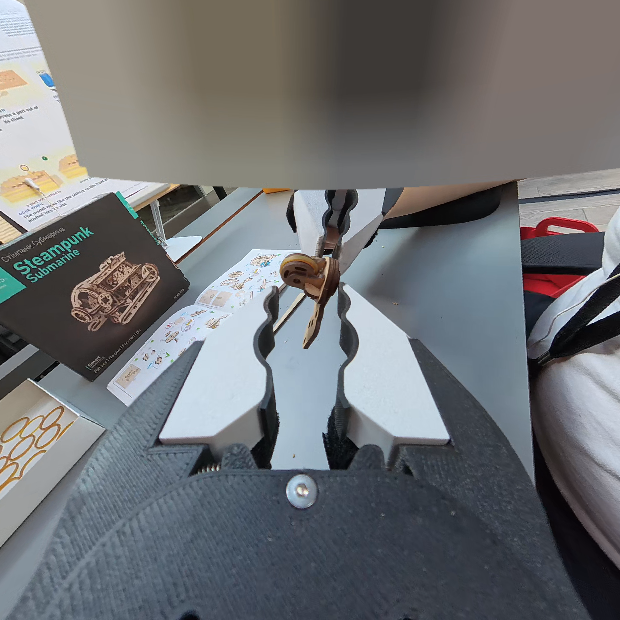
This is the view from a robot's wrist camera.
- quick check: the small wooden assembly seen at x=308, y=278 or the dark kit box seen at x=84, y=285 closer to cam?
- the small wooden assembly
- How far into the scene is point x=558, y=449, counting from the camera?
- roughly 20.9 cm
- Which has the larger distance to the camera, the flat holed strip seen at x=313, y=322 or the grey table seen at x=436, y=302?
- the grey table
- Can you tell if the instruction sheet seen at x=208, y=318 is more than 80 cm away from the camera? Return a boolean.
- false
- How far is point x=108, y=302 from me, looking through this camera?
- roughly 35.2 cm
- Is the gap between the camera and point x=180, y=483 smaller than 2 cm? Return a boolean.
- false
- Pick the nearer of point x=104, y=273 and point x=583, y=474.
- point x=583, y=474
